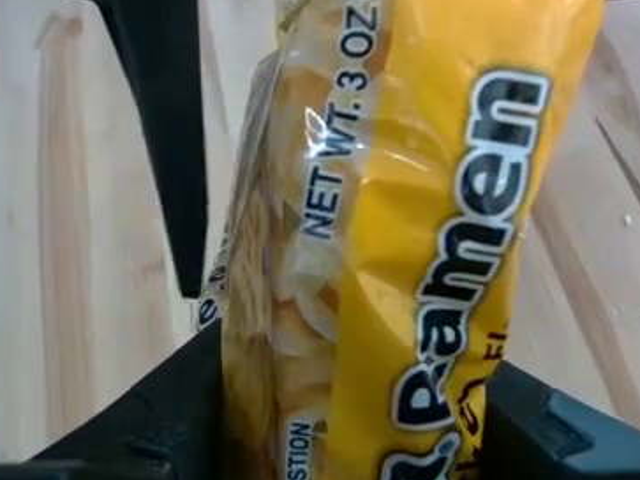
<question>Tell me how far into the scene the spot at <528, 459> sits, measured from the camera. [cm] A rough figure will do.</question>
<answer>7 centimeters.</answer>
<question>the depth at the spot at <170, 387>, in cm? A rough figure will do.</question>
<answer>7 centimeters.</answer>
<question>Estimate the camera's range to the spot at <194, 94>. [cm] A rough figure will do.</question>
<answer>10 centimeters.</answer>
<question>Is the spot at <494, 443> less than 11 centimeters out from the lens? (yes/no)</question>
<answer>Yes.</answer>
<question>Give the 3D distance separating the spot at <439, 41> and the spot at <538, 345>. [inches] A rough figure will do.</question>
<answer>8 inches.</answer>
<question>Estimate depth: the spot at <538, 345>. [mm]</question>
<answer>241 millimeters.</answer>
